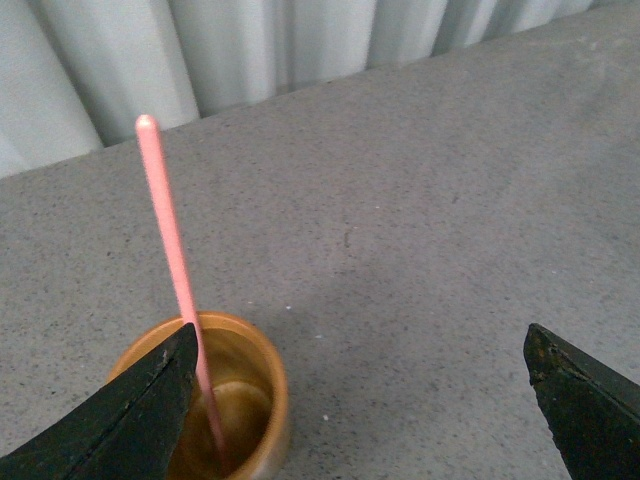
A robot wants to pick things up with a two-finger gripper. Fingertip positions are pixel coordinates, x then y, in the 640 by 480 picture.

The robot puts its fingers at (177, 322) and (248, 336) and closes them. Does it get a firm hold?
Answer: No

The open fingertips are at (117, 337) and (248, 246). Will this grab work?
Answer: No

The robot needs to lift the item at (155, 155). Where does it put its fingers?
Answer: [[97, 241], [227, 155]]

